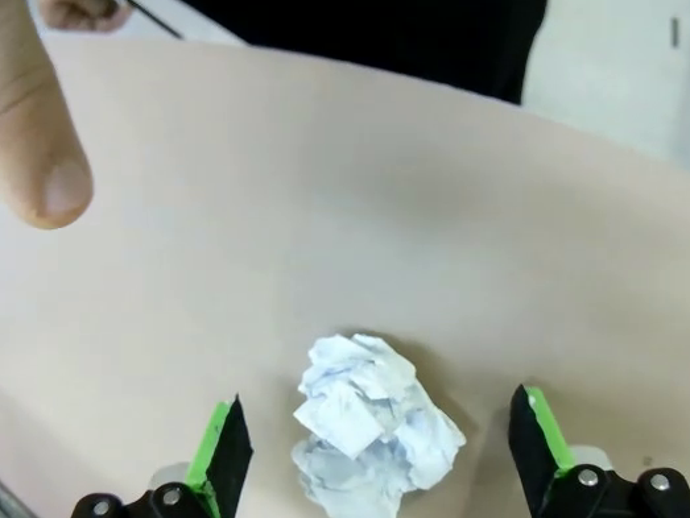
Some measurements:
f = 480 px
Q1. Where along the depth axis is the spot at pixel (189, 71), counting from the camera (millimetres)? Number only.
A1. 191

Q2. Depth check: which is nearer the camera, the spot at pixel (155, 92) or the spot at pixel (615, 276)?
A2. spot at pixel (615, 276)

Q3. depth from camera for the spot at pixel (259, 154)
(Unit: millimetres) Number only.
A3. 178

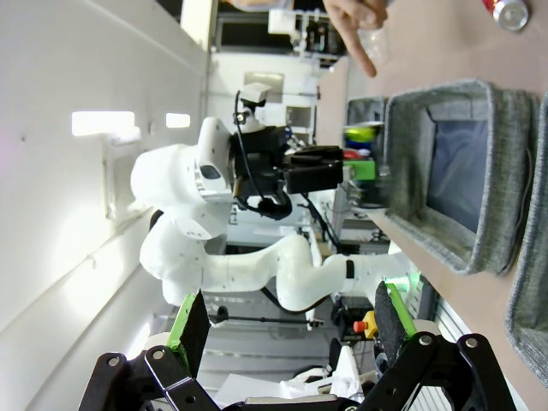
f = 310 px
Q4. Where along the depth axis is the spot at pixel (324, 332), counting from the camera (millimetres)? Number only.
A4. 3788

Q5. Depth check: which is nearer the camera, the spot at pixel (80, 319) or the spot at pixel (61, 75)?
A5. spot at pixel (61, 75)

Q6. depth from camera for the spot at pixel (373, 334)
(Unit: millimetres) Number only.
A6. 1006

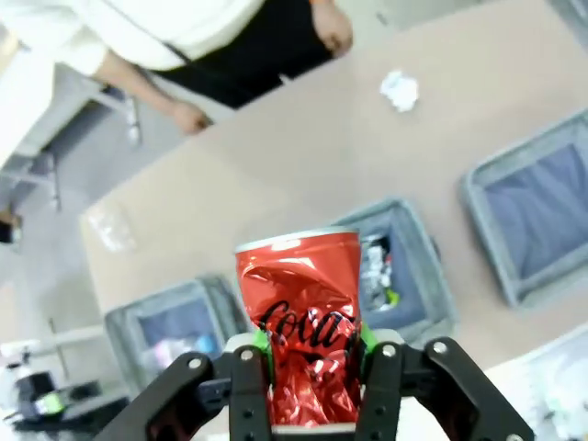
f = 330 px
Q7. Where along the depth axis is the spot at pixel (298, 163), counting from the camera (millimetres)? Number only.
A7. 572

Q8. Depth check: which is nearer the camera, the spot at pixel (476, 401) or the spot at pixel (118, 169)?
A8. spot at pixel (476, 401)

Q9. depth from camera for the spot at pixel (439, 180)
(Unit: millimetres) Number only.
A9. 494

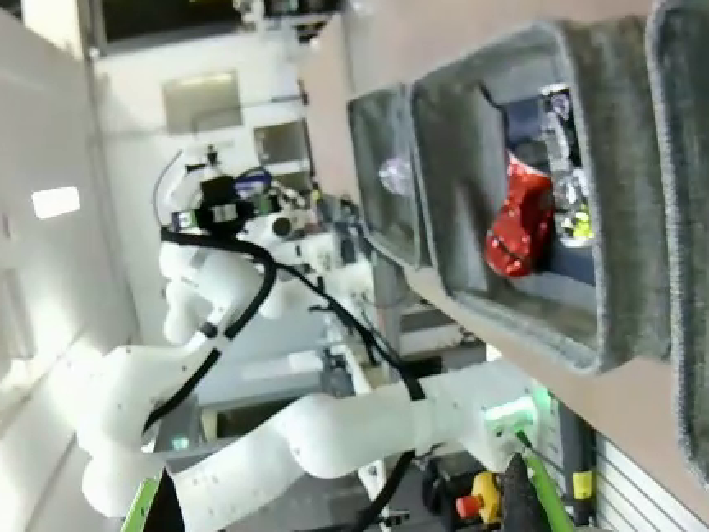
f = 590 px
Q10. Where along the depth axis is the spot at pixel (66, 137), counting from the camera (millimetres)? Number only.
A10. 4367

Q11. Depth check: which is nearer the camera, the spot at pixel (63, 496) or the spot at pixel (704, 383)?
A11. spot at pixel (704, 383)

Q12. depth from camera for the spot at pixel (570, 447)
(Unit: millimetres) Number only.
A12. 762

